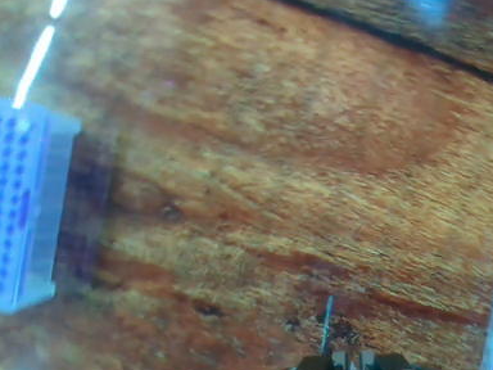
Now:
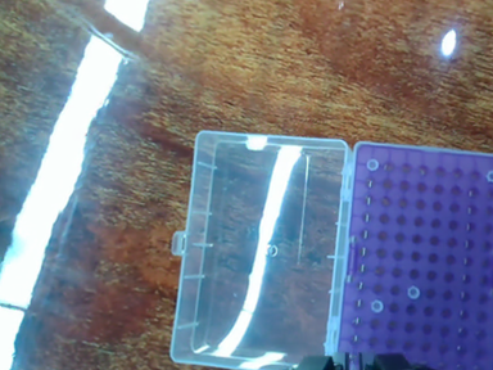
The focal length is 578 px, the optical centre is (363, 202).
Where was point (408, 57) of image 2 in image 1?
[18, 13]
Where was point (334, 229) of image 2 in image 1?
out of view
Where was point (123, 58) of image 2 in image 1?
out of view
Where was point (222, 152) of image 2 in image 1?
out of view
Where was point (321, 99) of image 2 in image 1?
out of view
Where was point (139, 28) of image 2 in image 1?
out of view
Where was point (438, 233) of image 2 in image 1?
out of view
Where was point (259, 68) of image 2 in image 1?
out of view
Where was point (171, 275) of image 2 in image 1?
out of view
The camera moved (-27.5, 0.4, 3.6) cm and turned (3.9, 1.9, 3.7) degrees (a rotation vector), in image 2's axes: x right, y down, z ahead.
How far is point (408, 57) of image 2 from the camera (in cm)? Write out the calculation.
Same point in image 1: (18, 13)
Lens distortion: small
With the camera's turn undone = (18, 13) rotated by (-3.9, -1.9, -3.7) degrees = (-12, 75)
Shift in x = -12 - 408 = -420 px
Pixels from centre = -12 - 363 = -375 px
Depth = (focal length * move right - pixels from centre * move ahead) / shift = (578 * (-27.5) - (-375) * 3.6) / (-420) = (-15895 - (-1350)) / (-420) = -14545 / (-420) = 34.6 cm
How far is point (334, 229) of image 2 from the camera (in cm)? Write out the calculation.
Same point in image 1: out of view, so can't triangulate
Estimated depth: about 33.8 cm
